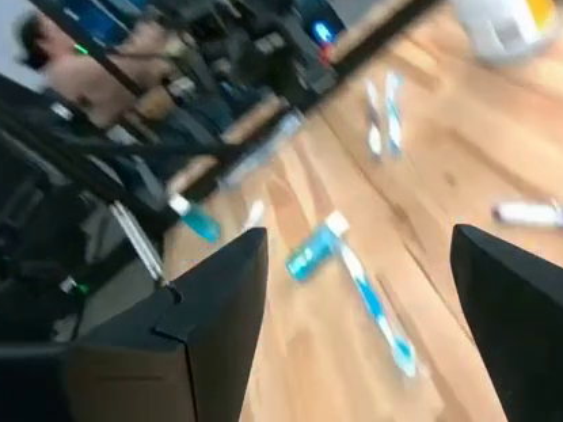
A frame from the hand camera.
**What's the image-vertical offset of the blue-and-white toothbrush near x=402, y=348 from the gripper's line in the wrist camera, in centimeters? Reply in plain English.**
Roughly 22.2cm down.

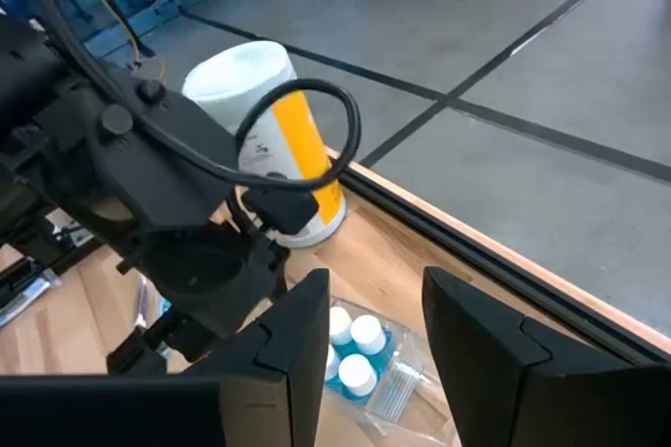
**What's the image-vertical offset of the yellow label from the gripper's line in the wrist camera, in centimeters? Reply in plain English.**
Roughly 2.0cm up.

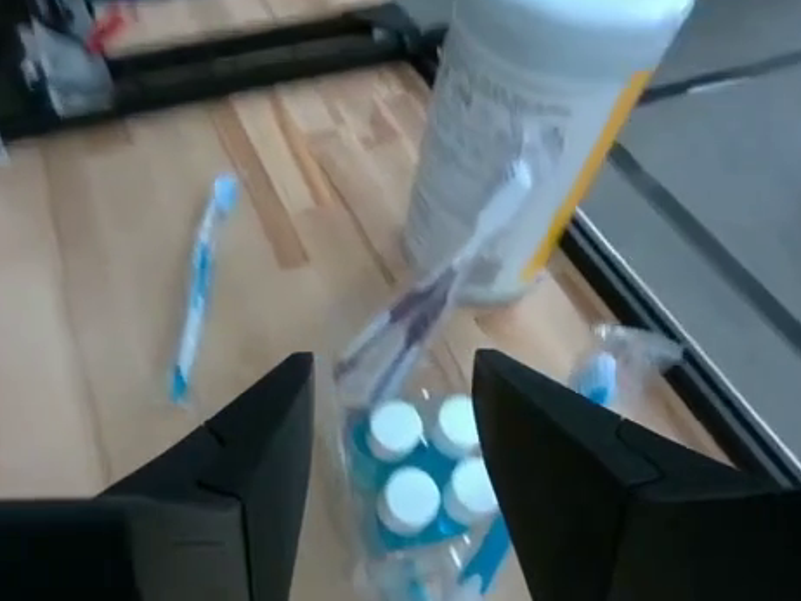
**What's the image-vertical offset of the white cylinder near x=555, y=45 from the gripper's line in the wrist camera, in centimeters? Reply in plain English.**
Roughly 6.7cm up.

